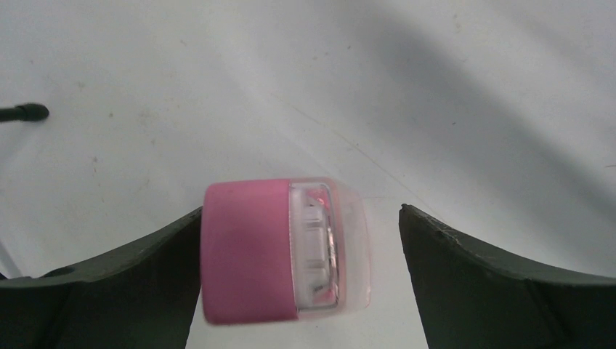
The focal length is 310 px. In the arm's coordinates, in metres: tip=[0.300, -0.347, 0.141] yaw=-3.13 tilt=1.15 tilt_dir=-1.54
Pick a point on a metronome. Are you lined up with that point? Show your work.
Metronome: at (283, 251)
Going straight down, the gripper lands at: (306, 214)
Error right in the picture ≈ -0.003 m
Error up in the picture ≈ -0.019 m
Picture right, in the arm's axes = (cos(yaw), sin(yaw)) = (cos(-3.13), sin(-3.13)) = (-1.000, -0.012)
Picture up, in the arm's axes = (-sin(yaw), cos(yaw)) = (0.012, -1.000)
Move = error right * picture right + error up * picture up = -0.003 * (-1.000, -0.012) + (-0.019) * (0.012, -1.000) = (0.003, 0.019) m
Goal = tip + move = (0.300, -0.347) + (0.003, 0.019) = (0.303, -0.328) m
Distance to move = sqrt(0.003^2 + 0.019^2) = 0.019 m
Lined up (within 0.02 m)? 0.019 < 0.02, so yes
